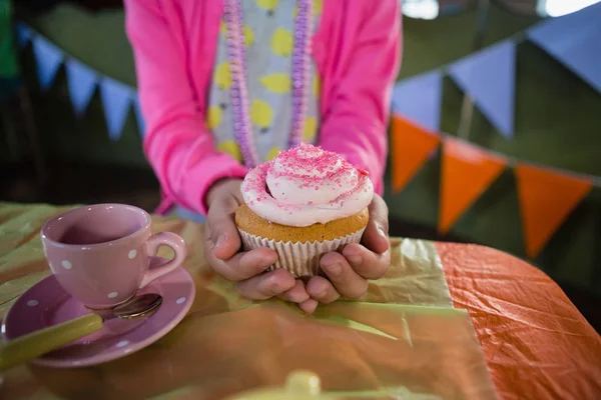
Between the pink polka dot teacup at (106, 252) and the cupcake wrapper at (299, 251), how far is it?
Looks like 11.6 centimetres.

narrower than 10 centimetres, the cupcake? Answer yes or no.
Yes.

5.3 centimetres of clearance, enough for the pink polka dot teacup? Answer yes or no.
No.

Tell me: the pink polka dot teacup or the cupcake, which is nearer the camera?
The nearer one is the pink polka dot teacup.

What is the distance between the camera and the cupcake wrapper?
About 35.7 centimetres from the camera.

